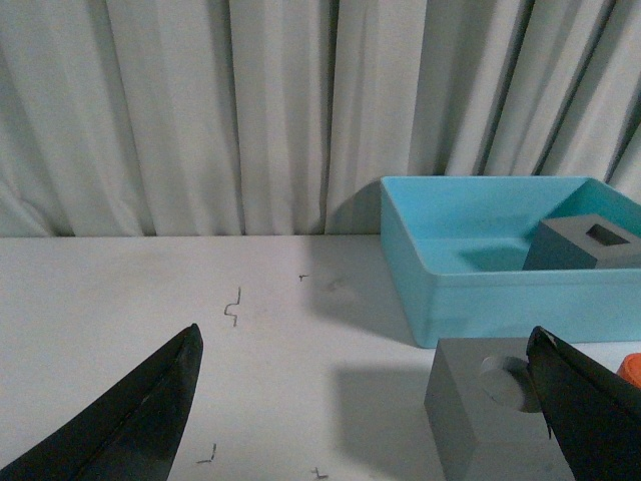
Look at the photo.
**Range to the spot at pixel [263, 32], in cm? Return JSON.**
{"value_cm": 44.4}

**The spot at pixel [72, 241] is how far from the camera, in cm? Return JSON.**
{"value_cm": 59.6}

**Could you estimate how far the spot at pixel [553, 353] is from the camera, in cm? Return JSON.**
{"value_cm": 8.9}

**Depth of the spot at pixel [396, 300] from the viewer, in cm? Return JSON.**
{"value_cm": 48.9}

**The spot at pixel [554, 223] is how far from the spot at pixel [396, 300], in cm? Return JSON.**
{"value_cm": 21.6}

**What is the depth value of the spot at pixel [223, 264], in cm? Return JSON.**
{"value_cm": 55.1}

